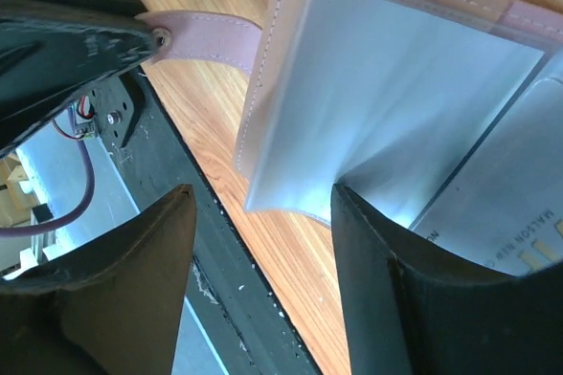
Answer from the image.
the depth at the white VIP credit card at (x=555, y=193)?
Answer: 4.0 inches.
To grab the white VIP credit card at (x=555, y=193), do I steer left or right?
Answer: Right.
